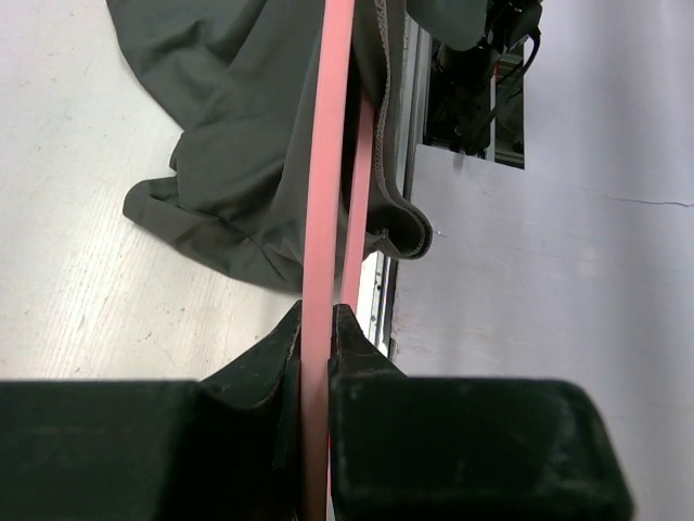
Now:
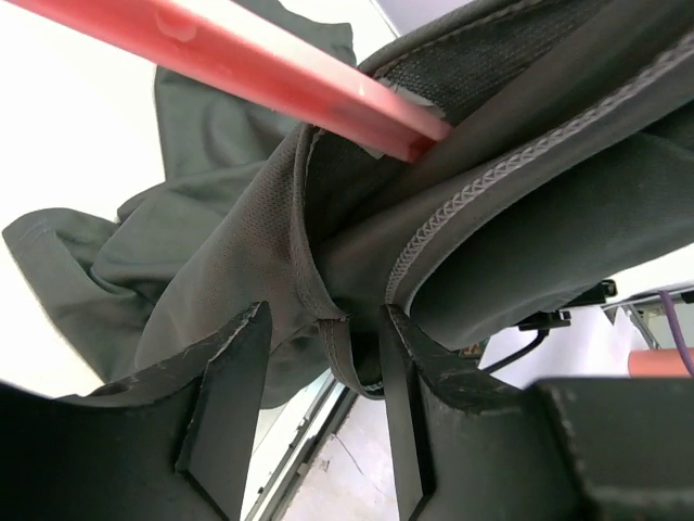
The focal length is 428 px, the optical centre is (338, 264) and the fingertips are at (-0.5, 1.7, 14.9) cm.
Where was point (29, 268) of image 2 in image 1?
[150, 224]
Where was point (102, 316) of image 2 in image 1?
[204, 235]
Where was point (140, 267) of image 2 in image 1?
[211, 196]
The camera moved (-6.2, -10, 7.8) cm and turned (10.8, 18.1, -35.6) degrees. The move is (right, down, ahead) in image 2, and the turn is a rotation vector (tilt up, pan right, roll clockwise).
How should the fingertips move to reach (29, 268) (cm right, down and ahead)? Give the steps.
Same point in image 1: (150, 224)
Lens distortion: small
With the camera's turn undone = (150, 224) rotated by (-10.8, -18.1, 35.6) degrees = (23, 135)
Shift in y = 135 − 268 = -133 px
Pixels from centre = 135 − 264 = -129 px
Depth = (focal length × move down − pixels from centre × move ahead) / shift = (428 × (-10) − (-129) × 7.8) / (-133) = (-4280 − (-1006.2)) / (-133) = -3273.8 / (-133) = 24.6 cm
Right of the camera ≈ -18.1 cm
Down from the camera ≈ 0.2 cm
Offset = (right, down, depth) − fingertips = (-18.1, 0.2, 24.6) − (-0.5, 1.7, 14.9) = (-17.6, -1.5, 9.7) cm
Is that point where the fingertips would close? no
